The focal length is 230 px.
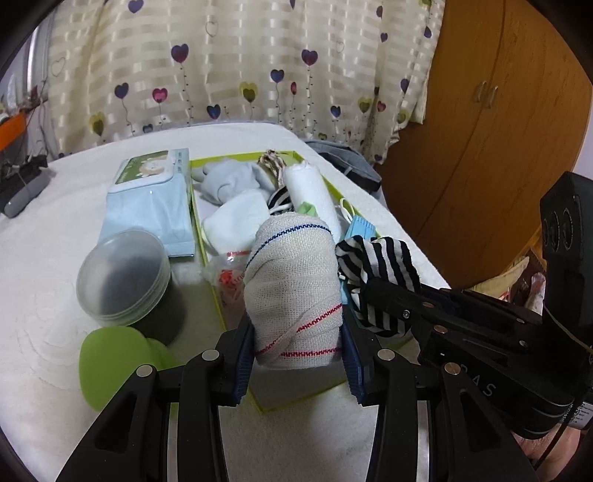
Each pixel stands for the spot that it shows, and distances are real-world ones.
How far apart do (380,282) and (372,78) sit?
35.58 inches

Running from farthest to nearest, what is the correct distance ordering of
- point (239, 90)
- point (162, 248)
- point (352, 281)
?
point (239, 90) > point (352, 281) > point (162, 248)

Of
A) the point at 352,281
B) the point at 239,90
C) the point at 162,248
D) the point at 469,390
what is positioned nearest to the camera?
the point at 469,390

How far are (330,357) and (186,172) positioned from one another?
20.2cm

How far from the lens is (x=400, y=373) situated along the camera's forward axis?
2.52 inches

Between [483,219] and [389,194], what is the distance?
1.596ft

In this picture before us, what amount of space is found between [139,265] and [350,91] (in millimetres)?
888

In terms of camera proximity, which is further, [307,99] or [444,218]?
[444,218]

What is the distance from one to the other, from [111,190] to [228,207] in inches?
4.21

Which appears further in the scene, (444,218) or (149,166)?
(444,218)

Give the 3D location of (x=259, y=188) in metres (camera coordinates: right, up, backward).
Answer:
(-0.036, 0.061, -0.214)

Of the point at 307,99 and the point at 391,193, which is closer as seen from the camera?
the point at 307,99

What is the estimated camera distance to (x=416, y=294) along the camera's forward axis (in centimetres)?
12.1

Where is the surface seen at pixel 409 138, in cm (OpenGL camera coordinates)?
(49.4, 49.4, -81.9)

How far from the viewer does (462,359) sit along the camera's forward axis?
6.8cm

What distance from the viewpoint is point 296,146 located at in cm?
40.9

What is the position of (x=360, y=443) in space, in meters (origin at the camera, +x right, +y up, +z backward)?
(0.044, -0.130, -0.110)

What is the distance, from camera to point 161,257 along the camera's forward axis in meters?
0.120

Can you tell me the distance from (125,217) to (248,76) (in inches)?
25.31

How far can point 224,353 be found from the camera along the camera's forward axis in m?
0.079

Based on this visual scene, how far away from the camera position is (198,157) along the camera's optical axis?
32.3cm

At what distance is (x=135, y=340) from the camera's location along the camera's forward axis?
8.4 cm

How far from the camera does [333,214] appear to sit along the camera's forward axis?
0.635 ft
